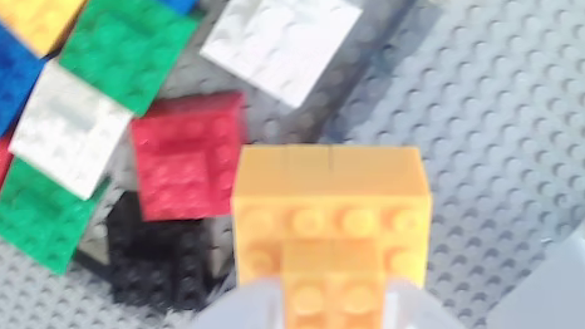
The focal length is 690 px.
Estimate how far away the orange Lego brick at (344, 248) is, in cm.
11.9
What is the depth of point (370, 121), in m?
0.217
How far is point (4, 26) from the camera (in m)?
0.189
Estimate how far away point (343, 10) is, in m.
0.181
